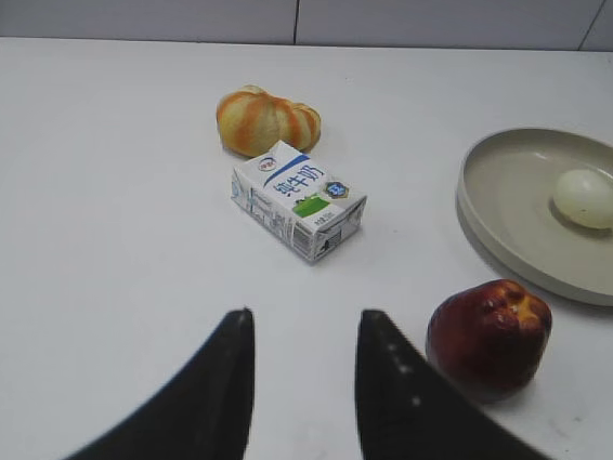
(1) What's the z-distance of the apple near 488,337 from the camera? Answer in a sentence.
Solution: From the look of it, the apple near 488,337 is 313 mm from the camera.
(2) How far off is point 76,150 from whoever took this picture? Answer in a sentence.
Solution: The scene depth at point 76,150 is 504 mm.
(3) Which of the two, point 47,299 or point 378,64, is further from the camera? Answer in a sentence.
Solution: Of point 47,299 and point 378,64, the camera is farther from point 378,64.
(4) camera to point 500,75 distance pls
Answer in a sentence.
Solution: Point 500,75 has a depth from the camera of 655 mm.
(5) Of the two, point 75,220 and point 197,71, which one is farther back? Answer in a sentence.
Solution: Looking at point 75,220 and point 197,71, the one further back is point 197,71.
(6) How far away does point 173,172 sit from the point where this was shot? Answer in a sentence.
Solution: Point 173,172 is at a depth of 492 mm.
